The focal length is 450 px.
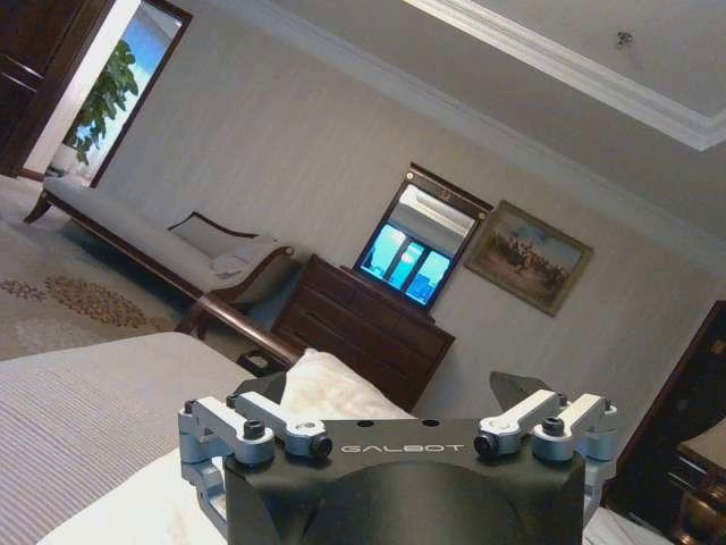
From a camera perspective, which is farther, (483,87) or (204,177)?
(204,177)

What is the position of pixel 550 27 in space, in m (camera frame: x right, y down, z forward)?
(0.992, -1.362, 2.391)

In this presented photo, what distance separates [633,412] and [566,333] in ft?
2.524

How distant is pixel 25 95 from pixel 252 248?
242.1 centimetres

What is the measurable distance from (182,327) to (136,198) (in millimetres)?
2653

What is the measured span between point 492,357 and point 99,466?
3.096m

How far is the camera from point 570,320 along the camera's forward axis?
3.466 meters

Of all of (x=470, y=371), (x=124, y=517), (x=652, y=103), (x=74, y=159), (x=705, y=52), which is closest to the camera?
(x=124, y=517)

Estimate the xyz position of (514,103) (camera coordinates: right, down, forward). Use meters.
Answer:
(1.019, -1.217, 3.069)

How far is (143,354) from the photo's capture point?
4.261 ft

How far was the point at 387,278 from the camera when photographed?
3582 millimetres

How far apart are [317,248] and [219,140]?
4.088 ft

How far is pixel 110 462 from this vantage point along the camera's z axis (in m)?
0.826

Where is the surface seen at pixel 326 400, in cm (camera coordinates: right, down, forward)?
(-11.2, 33.3, 125.0)

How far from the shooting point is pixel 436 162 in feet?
11.778

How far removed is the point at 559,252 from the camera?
3.484 meters

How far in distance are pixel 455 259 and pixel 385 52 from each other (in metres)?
1.660

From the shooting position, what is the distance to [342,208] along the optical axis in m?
3.651

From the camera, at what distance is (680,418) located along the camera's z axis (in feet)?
10.468

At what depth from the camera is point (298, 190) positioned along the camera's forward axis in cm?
368.8

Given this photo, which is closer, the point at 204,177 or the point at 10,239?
the point at 10,239

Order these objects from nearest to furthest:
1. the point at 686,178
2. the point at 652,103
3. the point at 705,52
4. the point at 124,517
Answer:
the point at 124,517 → the point at 705,52 → the point at 652,103 → the point at 686,178

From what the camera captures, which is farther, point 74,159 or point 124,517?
point 74,159
